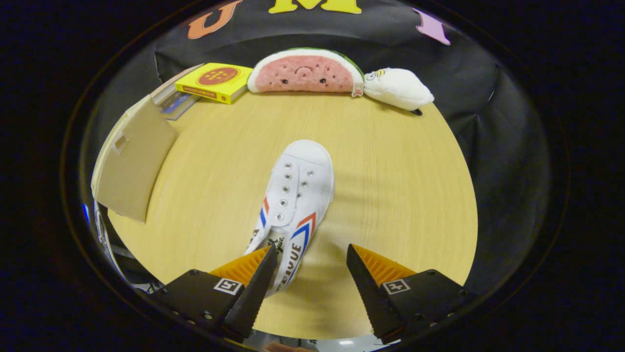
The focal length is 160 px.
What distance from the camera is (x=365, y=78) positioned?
30.2cm

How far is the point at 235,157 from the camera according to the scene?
0.242 meters

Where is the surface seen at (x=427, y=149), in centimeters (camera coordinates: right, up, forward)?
(24.4, 7.7, 28.1)

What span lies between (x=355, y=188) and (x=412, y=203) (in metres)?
0.098

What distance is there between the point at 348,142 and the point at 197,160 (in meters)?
0.289

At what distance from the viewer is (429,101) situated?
25.5 cm

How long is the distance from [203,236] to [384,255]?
0.811 ft

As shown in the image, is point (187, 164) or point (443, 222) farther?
point (187, 164)

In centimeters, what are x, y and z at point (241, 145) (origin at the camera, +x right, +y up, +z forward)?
(-13.5, 7.0, 25.5)

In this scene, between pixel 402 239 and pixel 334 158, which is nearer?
pixel 402 239

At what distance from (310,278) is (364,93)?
18.52 inches

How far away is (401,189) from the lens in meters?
0.223

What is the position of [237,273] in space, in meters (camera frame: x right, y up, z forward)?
(-0.057, -0.076, 0.081)

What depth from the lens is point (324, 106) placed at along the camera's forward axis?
319 mm

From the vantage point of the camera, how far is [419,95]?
25.1 cm

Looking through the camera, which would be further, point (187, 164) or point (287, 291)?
point (187, 164)

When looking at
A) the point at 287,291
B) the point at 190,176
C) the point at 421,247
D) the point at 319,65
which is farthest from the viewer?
the point at 319,65

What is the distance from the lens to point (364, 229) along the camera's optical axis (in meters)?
0.187

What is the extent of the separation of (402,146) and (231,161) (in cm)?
31.9

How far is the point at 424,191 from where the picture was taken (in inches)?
8.78

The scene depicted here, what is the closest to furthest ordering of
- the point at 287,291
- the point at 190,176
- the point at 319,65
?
the point at 287,291, the point at 190,176, the point at 319,65

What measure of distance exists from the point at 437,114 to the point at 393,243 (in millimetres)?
527

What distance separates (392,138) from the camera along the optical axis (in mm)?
285
